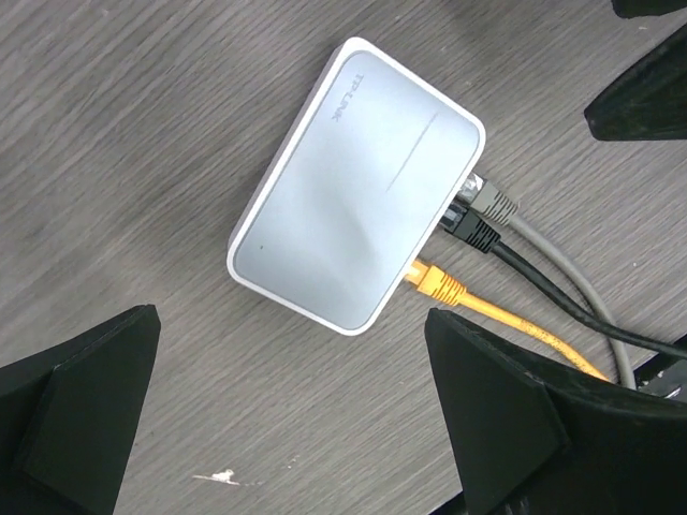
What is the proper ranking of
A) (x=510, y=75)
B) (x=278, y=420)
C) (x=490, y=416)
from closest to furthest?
(x=490, y=416)
(x=510, y=75)
(x=278, y=420)

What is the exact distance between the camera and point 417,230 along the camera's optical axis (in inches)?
7.63

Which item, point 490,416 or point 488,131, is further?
point 488,131

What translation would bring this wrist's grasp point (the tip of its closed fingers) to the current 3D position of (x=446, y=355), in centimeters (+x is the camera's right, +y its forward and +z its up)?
(4.6, -1.5, -0.9)

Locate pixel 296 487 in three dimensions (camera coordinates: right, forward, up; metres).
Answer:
(-0.025, 0.243, -0.122)

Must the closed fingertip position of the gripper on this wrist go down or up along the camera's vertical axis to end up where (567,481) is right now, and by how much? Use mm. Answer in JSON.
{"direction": "down", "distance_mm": 17}

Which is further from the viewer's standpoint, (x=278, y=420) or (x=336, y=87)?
(x=278, y=420)

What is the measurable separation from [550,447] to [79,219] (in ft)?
0.601

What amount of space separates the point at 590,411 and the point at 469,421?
4.9cm

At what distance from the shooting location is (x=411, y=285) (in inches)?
8.85

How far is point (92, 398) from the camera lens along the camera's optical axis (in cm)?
9.6

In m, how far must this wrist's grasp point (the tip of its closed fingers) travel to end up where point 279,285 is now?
0.040

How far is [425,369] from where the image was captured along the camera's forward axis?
0.241 m

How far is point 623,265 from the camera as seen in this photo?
24.9cm

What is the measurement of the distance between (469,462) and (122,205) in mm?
158

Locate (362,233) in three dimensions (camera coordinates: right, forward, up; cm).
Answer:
(0.7, 18.9, 1.0)

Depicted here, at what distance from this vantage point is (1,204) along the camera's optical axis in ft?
0.572

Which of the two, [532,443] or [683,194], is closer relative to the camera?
[532,443]

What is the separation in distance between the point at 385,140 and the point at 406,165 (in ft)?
0.043

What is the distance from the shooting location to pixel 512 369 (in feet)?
0.310

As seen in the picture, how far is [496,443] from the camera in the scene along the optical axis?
101 mm

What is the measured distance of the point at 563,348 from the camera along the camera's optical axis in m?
0.250

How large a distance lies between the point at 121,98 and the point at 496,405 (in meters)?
0.169

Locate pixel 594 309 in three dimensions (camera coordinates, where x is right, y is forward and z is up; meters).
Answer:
(0.129, 0.253, -0.027)

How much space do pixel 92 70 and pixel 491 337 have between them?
170mm

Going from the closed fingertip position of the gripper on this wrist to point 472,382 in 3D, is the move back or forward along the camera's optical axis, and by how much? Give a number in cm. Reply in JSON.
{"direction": "back", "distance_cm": 3.5}

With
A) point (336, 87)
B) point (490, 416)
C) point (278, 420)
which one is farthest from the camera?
point (278, 420)
